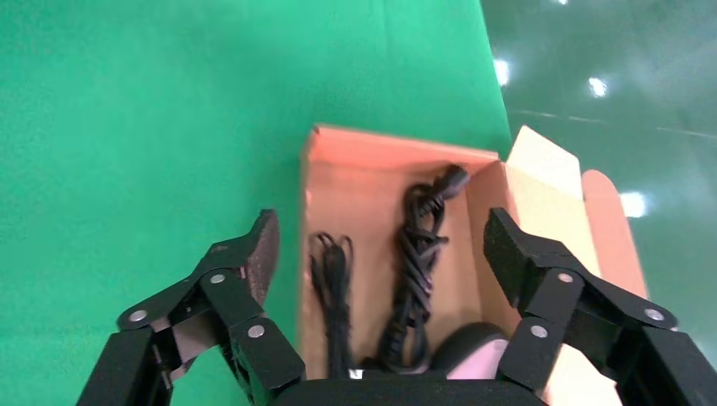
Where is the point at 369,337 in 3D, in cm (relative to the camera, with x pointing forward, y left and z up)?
(28.6, -0.7, -10.2)

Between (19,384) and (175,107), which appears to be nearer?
(19,384)

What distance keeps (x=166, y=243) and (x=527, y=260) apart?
235 mm

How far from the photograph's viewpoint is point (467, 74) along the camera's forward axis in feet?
1.399

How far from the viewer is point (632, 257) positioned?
42.1cm

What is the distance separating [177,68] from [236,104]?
0.054m

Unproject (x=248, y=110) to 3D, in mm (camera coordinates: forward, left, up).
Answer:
(312, 95, 82)

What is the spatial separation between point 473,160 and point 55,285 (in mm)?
320

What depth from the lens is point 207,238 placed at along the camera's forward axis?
26.7 cm

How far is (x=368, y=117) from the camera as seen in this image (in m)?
0.355

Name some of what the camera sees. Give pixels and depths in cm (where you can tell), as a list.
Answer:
- black mouse (473, 347): 28.9 cm
- thick power cord (416, 255)
- box (354, 153): 30.5 cm

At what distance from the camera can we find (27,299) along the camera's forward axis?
0.720 ft

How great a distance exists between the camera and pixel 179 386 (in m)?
0.234

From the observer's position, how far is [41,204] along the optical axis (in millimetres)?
237

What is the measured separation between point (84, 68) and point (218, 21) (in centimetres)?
11.5

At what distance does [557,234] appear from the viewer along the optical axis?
369 millimetres

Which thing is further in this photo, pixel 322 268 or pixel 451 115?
pixel 451 115

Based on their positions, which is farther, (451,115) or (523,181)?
(451,115)
